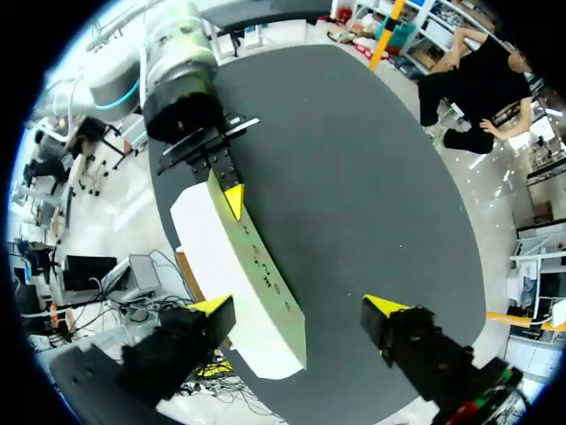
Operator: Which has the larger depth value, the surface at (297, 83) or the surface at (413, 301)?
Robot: surface at (297, 83)
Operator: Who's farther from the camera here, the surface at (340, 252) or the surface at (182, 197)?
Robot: surface at (340, 252)
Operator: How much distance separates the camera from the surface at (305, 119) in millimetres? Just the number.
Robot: 361
